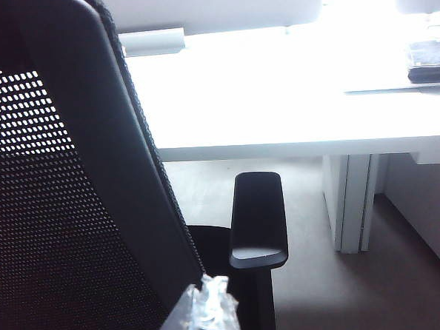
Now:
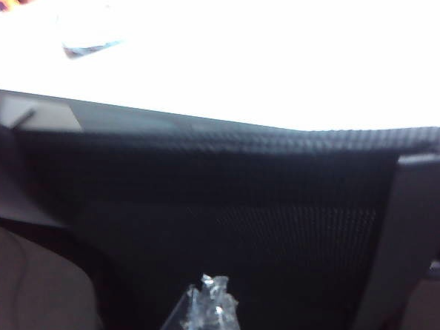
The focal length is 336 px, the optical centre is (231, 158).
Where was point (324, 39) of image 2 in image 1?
[167, 87]
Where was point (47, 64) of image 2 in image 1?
out of view
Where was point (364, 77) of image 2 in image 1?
[197, 107]
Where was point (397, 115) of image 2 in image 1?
[220, 129]
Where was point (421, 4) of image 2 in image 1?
[247, 59]
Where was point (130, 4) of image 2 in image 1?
out of view
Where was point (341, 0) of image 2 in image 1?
[185, 62]
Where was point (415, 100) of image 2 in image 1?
[235, 117]
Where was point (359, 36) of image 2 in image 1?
[196, 82]
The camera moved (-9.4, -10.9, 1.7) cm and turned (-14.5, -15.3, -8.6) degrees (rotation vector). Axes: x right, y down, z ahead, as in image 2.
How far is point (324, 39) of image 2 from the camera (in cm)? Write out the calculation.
Same point in image 1: (167, 87)
Lens distortion: small
Corrected for the turn = (167, 87) rotated by (14.5, 15.3, 8.6) degrees = (275, -11)
Parallax in y = -11 − 39 = -50 px
Pixels from centre = -11 − 158 = -169 px
Depth = (focal length × move down − pixels from centre × move ahead) / parallax = (336 × (-10.9) − (-169) × 1.7) / (-50) = (-3662.4 − (-287.3)) / (-50) = -3375.1 / (-50) = 67.5 cm
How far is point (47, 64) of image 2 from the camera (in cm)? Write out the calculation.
Same point in image 1: out of view, so can't triangulate
Depth by eye ≈ 78.9 cm
